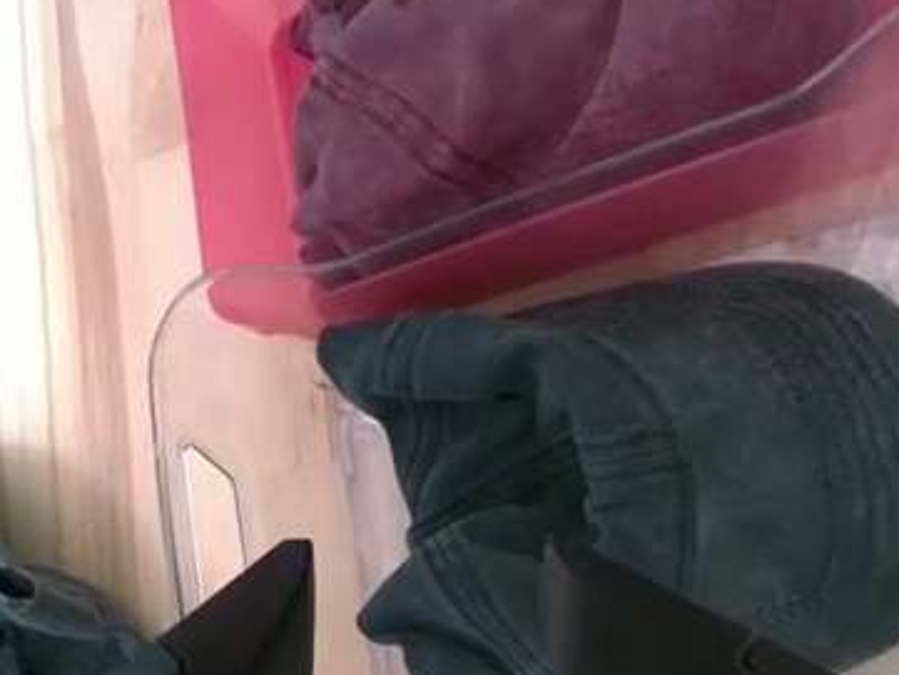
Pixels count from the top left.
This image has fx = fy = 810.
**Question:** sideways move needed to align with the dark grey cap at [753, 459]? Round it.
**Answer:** Approximately 11 centimetres to the right.

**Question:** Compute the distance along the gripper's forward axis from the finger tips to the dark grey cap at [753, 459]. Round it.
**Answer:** Estimated 13 centimetres.

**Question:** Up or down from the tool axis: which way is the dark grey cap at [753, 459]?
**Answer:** The gripper should go down.

